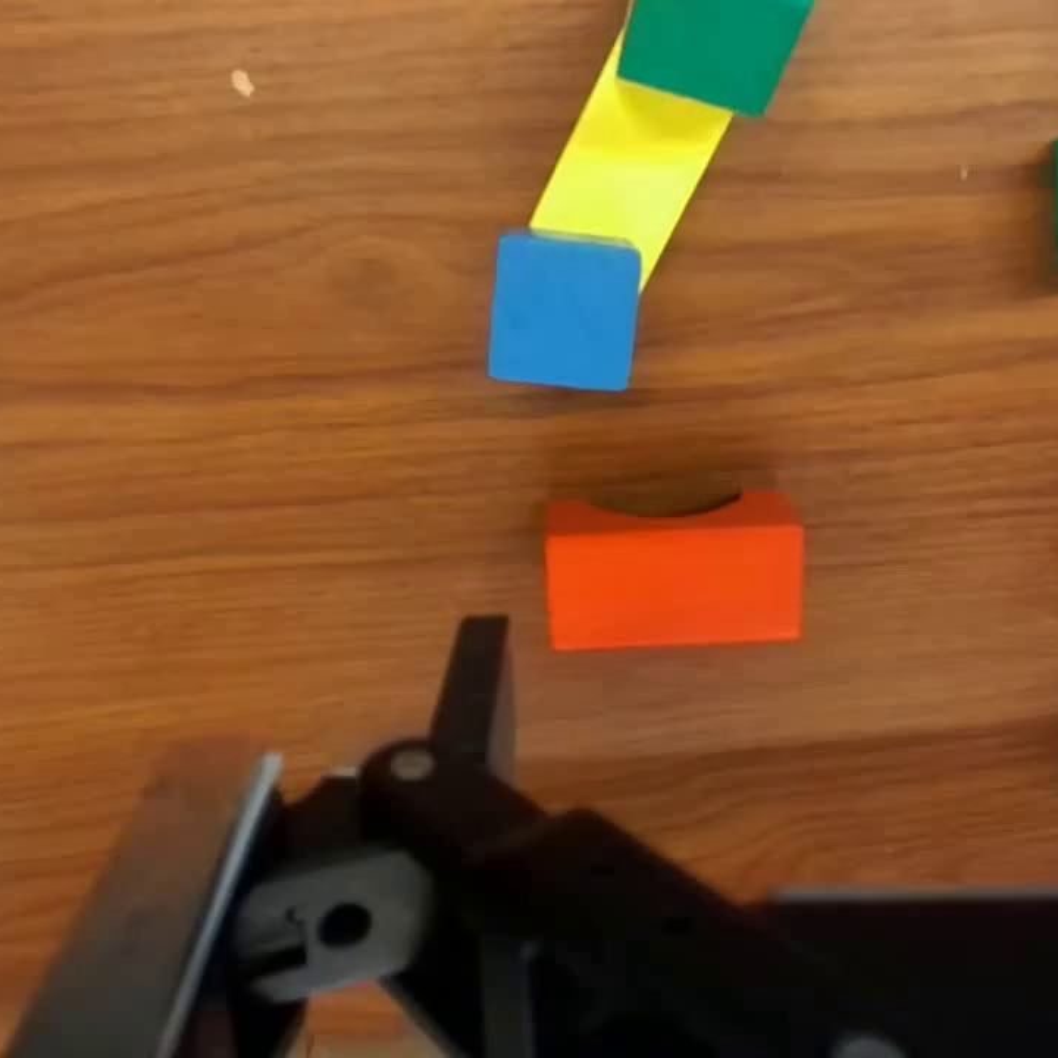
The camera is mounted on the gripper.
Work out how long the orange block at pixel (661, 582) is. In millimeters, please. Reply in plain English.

The physical length of the orange block at pixel (661, 582) comes to roughly 57 millimeters.

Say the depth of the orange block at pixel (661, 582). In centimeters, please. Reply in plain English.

Looking through the camera, the orange block at pixel (661, 582) is about 23.9 centimeters away.

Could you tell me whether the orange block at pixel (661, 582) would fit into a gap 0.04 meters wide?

yes

